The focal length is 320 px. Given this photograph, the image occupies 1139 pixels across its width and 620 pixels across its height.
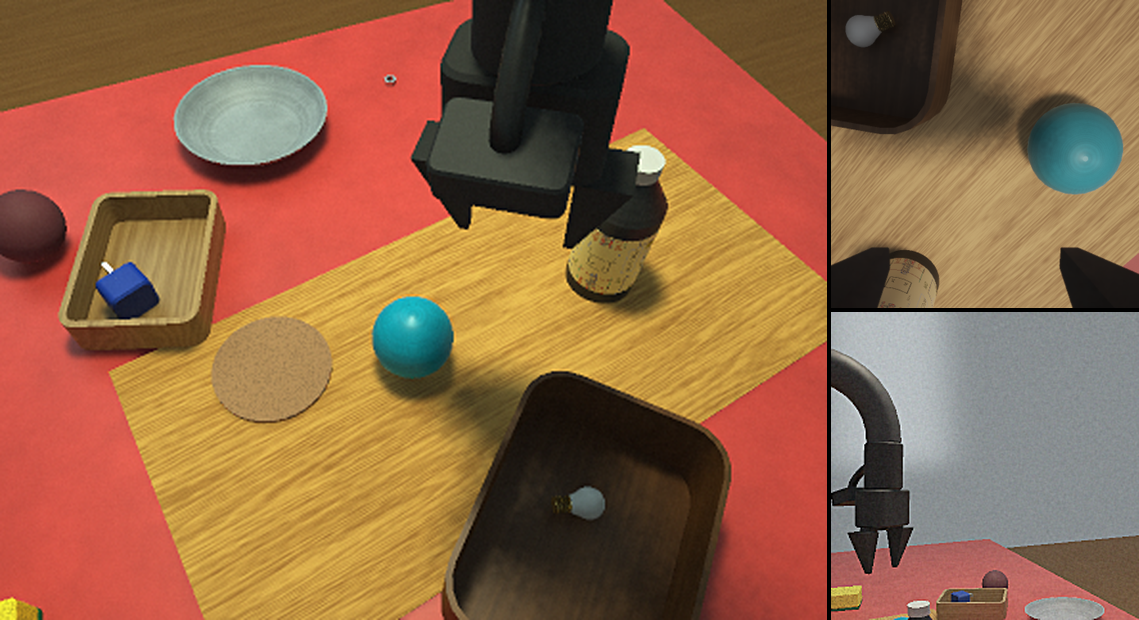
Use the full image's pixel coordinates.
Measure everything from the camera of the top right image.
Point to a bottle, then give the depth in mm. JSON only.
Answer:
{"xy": [904, 305], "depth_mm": 230}

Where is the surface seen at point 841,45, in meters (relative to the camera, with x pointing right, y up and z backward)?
(-0.116, 0.088, -0.260)

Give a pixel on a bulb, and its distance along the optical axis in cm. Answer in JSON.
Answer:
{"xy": [867, 28], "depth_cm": 23.8}

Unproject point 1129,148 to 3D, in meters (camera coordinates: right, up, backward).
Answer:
(0.120, 0.004, -0.273)

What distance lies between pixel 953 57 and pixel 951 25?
3.2cm

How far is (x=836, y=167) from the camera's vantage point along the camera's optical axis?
0.28 metres

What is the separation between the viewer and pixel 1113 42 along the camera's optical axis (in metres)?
0.26

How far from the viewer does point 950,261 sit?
0.30 m

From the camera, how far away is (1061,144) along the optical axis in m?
0.21

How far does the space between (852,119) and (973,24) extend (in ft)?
0.39

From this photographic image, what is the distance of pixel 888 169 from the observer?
0.928 ft

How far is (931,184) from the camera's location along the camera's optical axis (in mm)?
284

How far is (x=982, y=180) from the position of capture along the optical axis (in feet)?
0.93

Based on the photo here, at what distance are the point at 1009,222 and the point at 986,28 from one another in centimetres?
16.5

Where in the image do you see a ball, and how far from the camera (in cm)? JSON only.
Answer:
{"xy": [1074, 148], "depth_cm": 20.8}

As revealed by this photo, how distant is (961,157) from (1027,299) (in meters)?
0.15

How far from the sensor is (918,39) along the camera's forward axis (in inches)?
10.12
